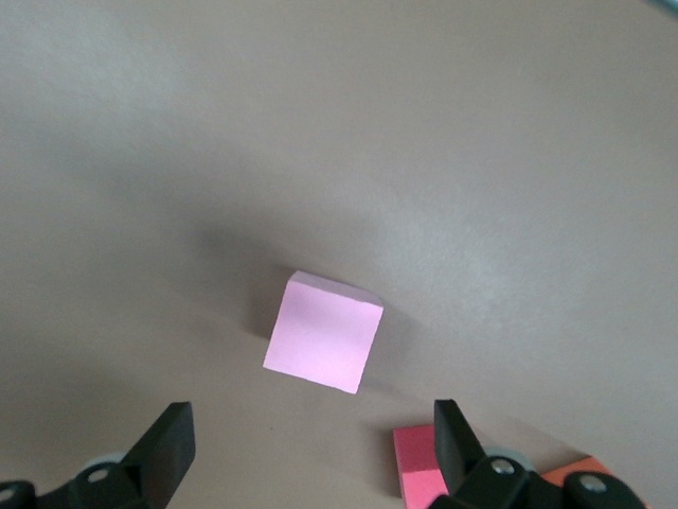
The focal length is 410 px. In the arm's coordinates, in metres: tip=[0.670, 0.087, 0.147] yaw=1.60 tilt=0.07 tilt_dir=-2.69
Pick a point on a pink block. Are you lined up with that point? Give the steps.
Pink block: at (328, 318)
Spot straight below the gripper: (327, 342)
Offset right in the image ~ 0.001 m
Offset up in the image ~ 0.016 m
Image right, in the arm's axes = (cos(yaw), sin(yaw)) = (cos(1.60), sin(1.60)) = (-0.029, 1.000)
Image up, in the arm's axes = (-sin(yaw), cos(yaw)) = (-1.000, -0.029)
Move = offset right * image right + offset up * image up = 0.001 * (-0.029, 1.000) + 0.016 * (-1.000, -0.029) = (-0.016, 0.001) m
Goal = tip + move = (0.670, 0.087) + (-0.016, 0.001) = (0.654, 0.088) m
Distance to move = sqrt((-0.016)**2 + 0.001**2) = 0.016 m
Lined up (within 0.02 m)? 0.016 < 0.02, so yes
